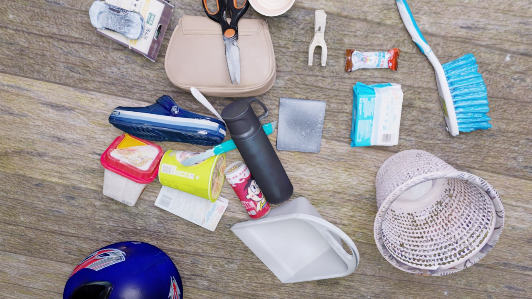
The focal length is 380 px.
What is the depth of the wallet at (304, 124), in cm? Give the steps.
Edge pixels: (303, 99), (298, 151)
Real size ≈ 11.2 cm
Size in the image = sqrt((303 - 298)^2 + (151 - 99)^2) = 52 px
Depth = focal length * real size / size in the image = 380 * 11.2 / 52 = 81.8 cm
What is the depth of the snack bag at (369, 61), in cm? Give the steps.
Edge pixels: (345, 60), (398, 59)
Real size ≈ 10.1 cm
Size in the image = sqrt((398 - 345)^2 + (60 - 59)^2) = 53 px
Depth = focal length * real size / size in the image = 380 * 10.1 / 53 = 72.4 cm
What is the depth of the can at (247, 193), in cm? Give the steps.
Edge pixels: (231, 163), (263, 216)
Real size ≈ 14.0 cm
Size in the image = sqrt((263 - 231)^2 + (216 - 163)^2) = 62 px
Depth = focal length * real size / size in the image = 380 * 14.0 / 62 = 85.8 cm
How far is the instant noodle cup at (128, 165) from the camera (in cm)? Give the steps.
Edge pixels: (142, 139), (115, 199)
Real size ≈ 14.6 cm
Size in the image = sqrt((142 - 115)^2 + (199 - 139)^2) = 66 px
Depth = focal length * real size / size in the image = 380 * 14.6 / 66 = 84.1 cm
